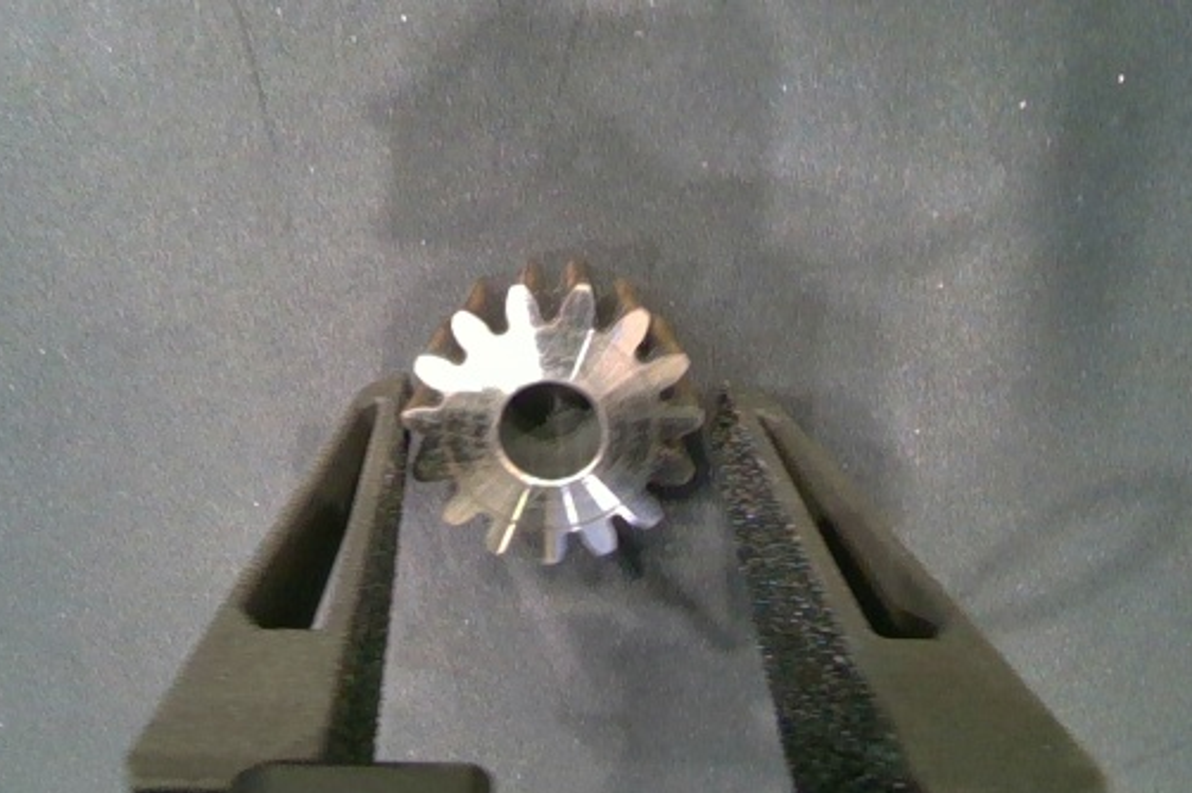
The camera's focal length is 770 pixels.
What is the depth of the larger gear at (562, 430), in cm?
12.3
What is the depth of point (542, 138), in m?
0.123
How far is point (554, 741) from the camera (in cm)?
16.2
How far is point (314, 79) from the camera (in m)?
0.122
